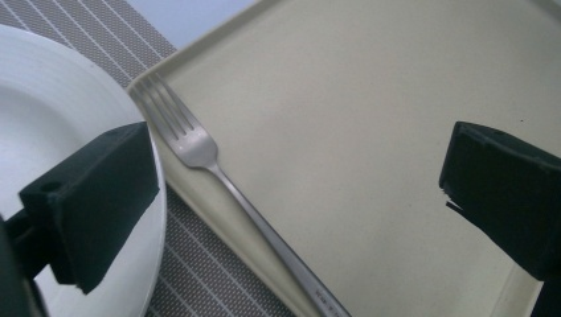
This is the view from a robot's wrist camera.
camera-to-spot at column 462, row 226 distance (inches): 7.7
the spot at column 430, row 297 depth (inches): 6.9
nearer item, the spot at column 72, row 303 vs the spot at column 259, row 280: spot at column 72, row 303
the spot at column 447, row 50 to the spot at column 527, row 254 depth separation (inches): 7.3
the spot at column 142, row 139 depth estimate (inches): 3.2
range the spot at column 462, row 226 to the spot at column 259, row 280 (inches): 5.6
